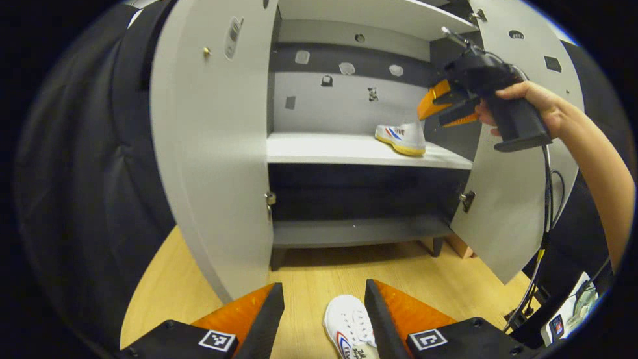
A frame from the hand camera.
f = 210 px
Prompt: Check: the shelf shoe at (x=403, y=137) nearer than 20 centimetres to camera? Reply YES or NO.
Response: NO.

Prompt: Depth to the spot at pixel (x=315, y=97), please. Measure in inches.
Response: 22.7

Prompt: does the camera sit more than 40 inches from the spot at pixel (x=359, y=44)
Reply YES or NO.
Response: NO.

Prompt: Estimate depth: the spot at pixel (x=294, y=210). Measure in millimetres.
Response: 538

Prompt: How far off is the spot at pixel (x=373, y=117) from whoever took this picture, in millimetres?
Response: 638

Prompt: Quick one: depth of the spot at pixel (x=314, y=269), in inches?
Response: 18.5

